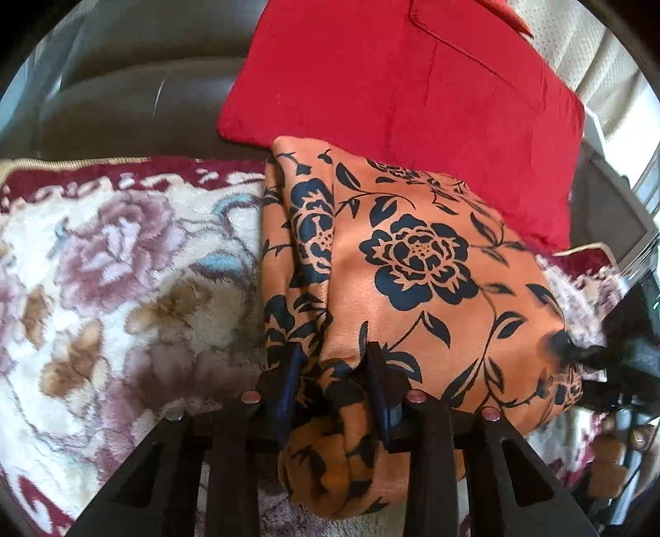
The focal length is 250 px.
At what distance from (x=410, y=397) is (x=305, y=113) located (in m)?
0.323

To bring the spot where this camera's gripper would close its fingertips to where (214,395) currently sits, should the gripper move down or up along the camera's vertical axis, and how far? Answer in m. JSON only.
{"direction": "down", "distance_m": 0.020}

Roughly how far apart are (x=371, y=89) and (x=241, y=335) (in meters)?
0.348

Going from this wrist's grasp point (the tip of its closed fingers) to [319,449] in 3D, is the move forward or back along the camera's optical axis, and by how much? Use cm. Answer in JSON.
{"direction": "back", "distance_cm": 4.7}

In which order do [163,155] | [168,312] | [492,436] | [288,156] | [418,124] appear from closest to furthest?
[492,436], [168,312], [288,156], [163,155], [418,124]

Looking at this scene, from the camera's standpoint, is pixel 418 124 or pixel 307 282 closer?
pixel 307 282

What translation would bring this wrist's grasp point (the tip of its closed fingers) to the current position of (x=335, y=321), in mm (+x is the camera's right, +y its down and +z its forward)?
(3, -18, -15)

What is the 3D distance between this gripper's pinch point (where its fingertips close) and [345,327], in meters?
0.024

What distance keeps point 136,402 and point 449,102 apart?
1.675ft

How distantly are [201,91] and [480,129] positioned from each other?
0.437 meters

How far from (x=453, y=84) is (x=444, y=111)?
66 millimetres

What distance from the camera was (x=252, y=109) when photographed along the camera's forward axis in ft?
0.809

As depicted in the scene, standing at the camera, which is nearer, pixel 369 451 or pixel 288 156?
pixel 369 451

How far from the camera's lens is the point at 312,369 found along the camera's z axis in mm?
110

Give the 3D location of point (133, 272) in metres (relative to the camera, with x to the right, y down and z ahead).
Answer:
(-0.138, -0.008, 0.141)

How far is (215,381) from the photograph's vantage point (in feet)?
0.373

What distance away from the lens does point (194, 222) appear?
175 mm

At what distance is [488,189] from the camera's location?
1.196 feet

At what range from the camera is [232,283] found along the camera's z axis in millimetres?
145

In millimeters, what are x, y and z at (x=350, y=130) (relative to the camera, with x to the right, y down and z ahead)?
(29, -204, 293)

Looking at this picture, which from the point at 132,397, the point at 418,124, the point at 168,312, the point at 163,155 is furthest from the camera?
the point at 418,124

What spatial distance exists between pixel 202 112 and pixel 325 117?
0.159m

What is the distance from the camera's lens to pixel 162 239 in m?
0.162

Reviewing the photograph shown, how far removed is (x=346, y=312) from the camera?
0.386 feet

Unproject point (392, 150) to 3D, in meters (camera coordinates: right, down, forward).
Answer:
(0.091, -0.190, 0.319)

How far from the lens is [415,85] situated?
28.3cm

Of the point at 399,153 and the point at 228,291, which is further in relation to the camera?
the point at 399,153
